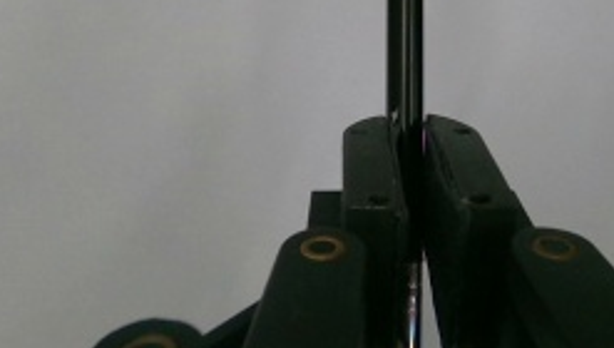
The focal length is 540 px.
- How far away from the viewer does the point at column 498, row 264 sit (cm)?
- About 7.6cm
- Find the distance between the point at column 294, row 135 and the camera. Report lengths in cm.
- About 18.6cm
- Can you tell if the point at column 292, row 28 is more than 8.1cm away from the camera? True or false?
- True
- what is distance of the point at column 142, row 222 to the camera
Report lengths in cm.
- About 18.6cm
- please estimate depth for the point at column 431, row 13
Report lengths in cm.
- About 19.0cm
